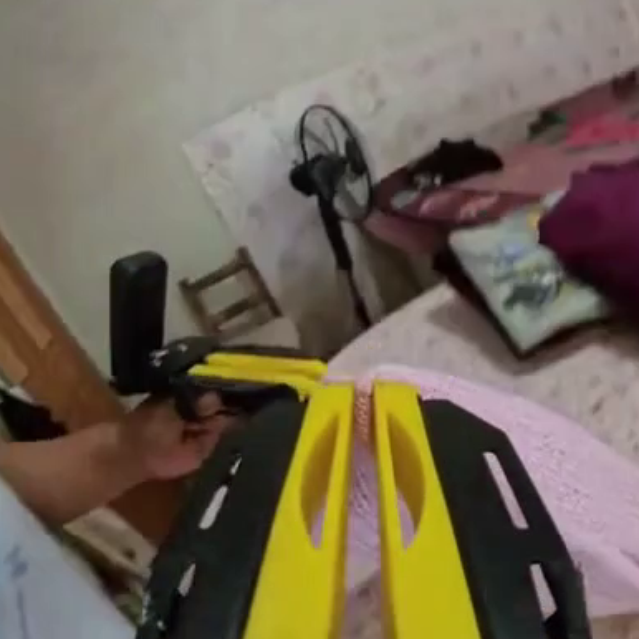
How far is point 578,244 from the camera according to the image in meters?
0.580

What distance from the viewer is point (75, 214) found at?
70.62 inches

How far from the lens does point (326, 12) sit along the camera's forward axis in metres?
1.774

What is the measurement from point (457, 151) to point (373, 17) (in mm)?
704

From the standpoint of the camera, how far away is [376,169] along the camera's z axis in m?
2.026

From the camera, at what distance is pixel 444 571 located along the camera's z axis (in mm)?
65

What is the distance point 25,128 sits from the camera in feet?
5.385

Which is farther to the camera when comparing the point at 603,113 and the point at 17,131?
the point at 603,113

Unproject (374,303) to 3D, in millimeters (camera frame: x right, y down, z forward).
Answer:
(248, -75, 2089)

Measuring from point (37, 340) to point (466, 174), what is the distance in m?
1.813

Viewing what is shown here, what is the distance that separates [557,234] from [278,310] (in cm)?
152.8

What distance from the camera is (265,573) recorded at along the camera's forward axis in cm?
6.6

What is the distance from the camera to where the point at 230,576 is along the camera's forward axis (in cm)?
6.6

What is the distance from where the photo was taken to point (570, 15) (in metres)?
2.010

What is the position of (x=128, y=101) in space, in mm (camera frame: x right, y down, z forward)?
(-770, -888, 1710)

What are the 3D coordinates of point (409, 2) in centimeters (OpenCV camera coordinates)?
(37.1, -143.9, 182.9)

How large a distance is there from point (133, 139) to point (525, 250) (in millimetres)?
1664

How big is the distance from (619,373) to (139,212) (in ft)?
6.005

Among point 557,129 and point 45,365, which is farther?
point 557,129

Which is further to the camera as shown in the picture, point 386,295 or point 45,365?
point 386,295

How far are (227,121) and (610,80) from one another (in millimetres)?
2077
